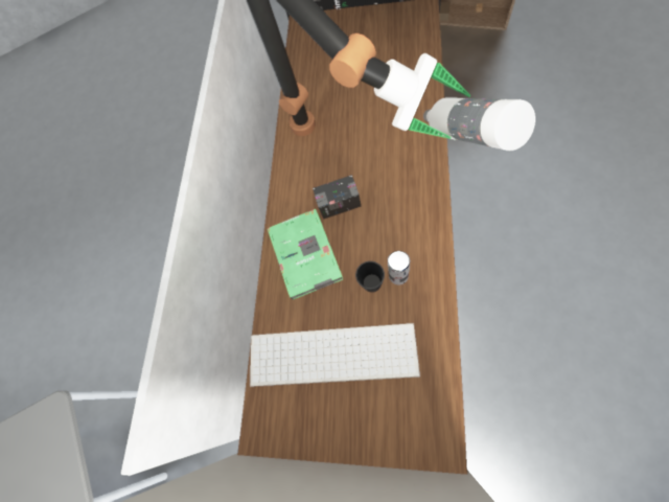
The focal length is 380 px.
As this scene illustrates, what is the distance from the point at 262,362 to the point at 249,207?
65.1 centimetres

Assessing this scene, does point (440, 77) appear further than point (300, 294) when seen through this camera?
No

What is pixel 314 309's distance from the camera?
1030 millimetres

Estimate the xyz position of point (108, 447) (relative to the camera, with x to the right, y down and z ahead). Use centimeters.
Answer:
(-104.3, 90.3, 173.2)

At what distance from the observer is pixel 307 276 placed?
103.3 centimetres

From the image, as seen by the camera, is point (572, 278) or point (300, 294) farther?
point (572, 278)

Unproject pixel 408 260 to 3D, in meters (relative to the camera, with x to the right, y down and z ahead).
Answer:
(0.176, 0.024, 0.896)

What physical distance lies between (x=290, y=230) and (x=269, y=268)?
0.410 ft

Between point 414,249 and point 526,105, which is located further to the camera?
point 414,249

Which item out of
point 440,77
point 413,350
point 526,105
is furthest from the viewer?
point 413,350

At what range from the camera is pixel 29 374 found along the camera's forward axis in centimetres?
191.5

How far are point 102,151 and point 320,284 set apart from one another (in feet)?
6.78

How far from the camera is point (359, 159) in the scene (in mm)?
1168

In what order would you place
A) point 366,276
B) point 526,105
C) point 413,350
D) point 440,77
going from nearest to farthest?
point 526,105
point 440,77
point 413,350
point 366,276

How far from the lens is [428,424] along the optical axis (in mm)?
893

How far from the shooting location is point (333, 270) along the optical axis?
102.8cm

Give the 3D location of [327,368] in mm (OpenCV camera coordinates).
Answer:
(-17, 299, 955)

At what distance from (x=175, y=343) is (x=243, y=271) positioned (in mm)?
457

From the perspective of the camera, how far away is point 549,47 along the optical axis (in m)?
2.10

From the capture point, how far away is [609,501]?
1385 millimetres

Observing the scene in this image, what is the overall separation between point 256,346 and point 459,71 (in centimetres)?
193.7

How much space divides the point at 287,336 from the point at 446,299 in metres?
0.43

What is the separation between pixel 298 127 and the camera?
3.945 feet
